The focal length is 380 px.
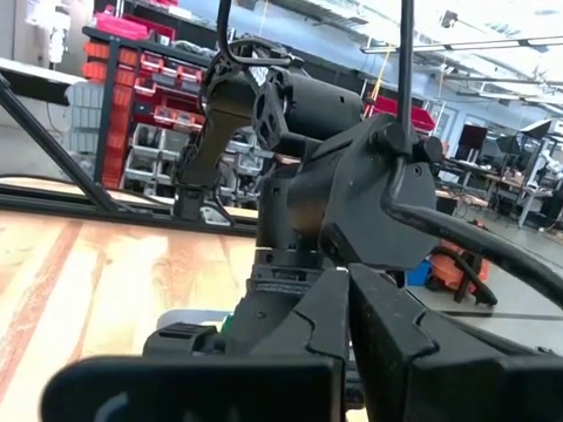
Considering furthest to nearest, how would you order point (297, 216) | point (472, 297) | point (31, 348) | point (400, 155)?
point (472, 297), point (31, 348), point (297, 216), point (400, 155)

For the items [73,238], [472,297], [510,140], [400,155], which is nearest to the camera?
[400,155]

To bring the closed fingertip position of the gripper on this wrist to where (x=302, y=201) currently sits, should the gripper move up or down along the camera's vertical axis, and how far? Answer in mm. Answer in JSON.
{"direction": "up", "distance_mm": 24}

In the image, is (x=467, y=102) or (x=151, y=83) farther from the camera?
(x=467, y=102)

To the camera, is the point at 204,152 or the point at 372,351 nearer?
the point at 372,351

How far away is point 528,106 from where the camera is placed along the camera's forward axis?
4.95 metres

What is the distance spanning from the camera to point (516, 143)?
4.91m

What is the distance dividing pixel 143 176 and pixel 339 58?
141.19 inches

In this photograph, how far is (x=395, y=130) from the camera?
0.591 ft

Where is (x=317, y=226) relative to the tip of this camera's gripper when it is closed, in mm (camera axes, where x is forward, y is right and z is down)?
(85, 0, -11)

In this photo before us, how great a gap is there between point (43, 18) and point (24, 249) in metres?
4.63

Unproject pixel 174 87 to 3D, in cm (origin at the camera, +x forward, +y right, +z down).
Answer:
(219.7, -59.9, -69.8)

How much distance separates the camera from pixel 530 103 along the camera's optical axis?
16.157 feet

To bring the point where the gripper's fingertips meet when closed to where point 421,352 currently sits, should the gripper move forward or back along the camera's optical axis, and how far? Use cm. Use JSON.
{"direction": "back", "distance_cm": 5.0}

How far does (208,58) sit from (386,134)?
2.23 meters

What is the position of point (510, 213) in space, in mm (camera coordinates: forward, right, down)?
(5023, 3190, 41)

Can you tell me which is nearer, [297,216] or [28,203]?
[297,216]

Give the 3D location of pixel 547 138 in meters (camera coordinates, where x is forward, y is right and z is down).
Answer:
(4.873, 3.617, -0.983)

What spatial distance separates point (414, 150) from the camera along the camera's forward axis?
187 millimetres

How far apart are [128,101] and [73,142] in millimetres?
545

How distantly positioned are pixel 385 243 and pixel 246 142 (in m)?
2.13

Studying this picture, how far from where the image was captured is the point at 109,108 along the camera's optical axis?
233.7 centimetres

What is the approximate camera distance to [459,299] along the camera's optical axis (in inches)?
105.23

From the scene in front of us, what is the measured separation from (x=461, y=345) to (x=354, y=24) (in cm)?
538.4

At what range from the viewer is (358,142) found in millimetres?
180

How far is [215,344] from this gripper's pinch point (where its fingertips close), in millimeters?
183

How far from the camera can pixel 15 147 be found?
3323mm
